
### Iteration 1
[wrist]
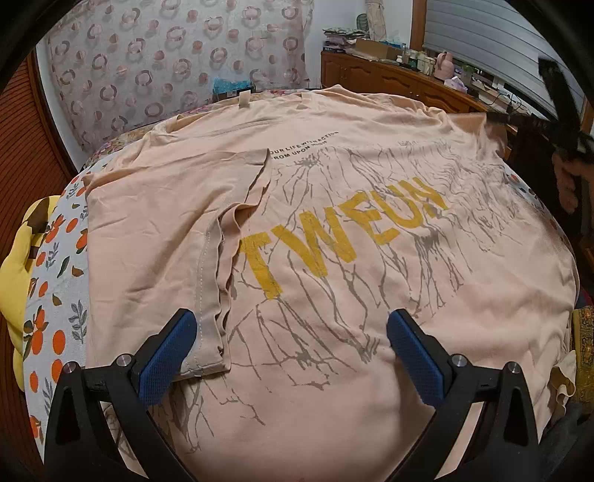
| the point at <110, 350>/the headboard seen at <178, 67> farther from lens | The headboard seen at <178, 67>. |
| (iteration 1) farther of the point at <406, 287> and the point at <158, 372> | The point at <406, 287>. |

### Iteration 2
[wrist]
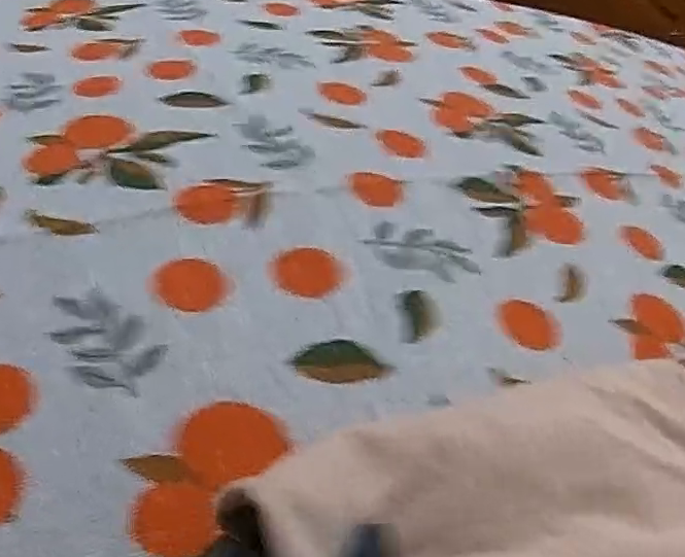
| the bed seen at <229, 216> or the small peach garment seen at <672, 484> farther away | The bed. |
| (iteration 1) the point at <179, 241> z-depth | 14 cm. |

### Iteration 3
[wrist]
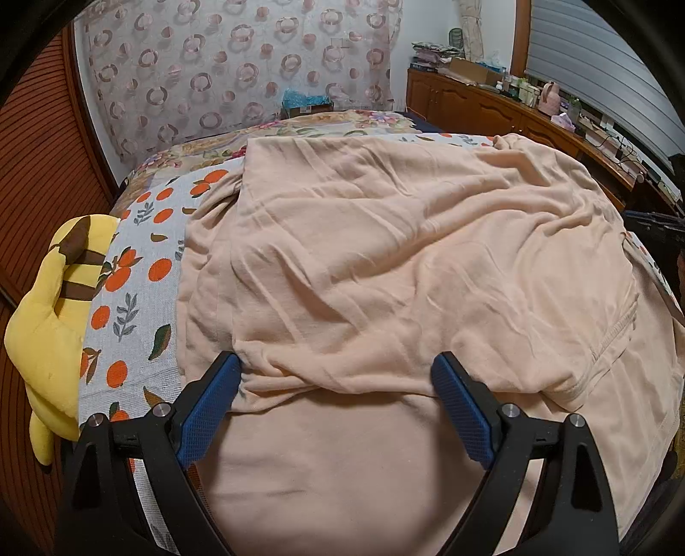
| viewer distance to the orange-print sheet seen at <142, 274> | 15 cm. |

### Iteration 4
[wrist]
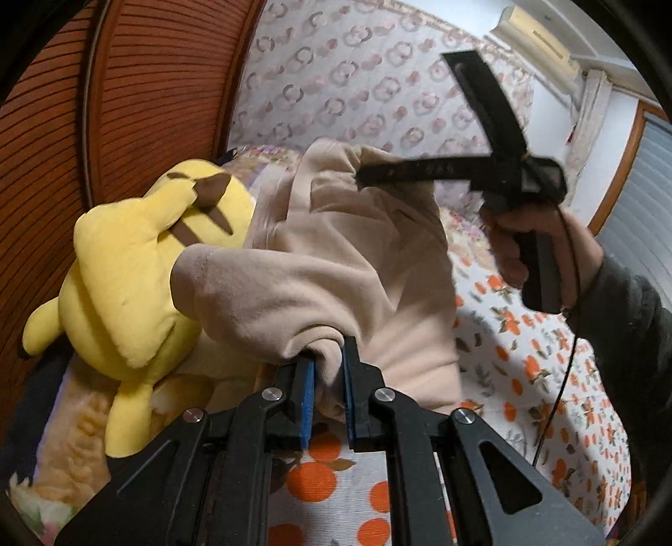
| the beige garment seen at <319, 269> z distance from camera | 12 cm. |
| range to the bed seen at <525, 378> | 20 cm. |
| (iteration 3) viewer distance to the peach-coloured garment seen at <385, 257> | 14 cm. |
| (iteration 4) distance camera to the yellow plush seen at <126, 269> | 21 cm. |
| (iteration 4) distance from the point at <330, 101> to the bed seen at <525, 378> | 193 cm. |
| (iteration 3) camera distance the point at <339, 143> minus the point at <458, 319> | 7 cm. |
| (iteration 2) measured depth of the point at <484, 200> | 23 cm. |
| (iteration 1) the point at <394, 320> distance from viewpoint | 10 cm. |
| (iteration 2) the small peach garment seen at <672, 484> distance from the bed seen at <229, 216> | 15 cm. |
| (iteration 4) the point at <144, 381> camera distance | 26 cm. |
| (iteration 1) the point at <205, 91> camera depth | 148 cm. |
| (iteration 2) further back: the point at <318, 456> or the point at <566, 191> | The point at <566, 191>. |
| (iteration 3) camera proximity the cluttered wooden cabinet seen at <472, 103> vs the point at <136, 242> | The point at <136, 242>. |
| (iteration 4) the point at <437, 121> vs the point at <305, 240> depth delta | 141 cm. |
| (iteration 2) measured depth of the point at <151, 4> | 31 cm. |
